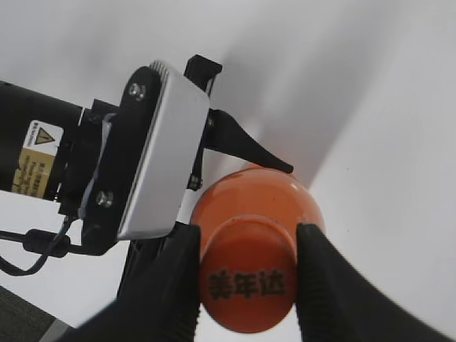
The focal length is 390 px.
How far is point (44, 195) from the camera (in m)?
0.204
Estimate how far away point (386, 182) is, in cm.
34.0
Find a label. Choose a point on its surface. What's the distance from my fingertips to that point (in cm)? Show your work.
Where the fingertips would meet: at (249, 255), depth ≈ 12.1 cm
Label: at (42, 138), depth ≈ 19.3 cm
Forward = object depth - fingertip depth = 19.3 - 12.1 = 7.2 cm
Right of the fingertips ≈ -10.3 cm
Down from the fingertips ≈ -4.4 cm
Distance = √(forward² + right² + down²) = √(7.2² + (-10.3)² + (-4.4)²) = 13.3 cm
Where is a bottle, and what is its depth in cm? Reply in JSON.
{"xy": [231, 271], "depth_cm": 10.9}
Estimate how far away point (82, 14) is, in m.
0.358
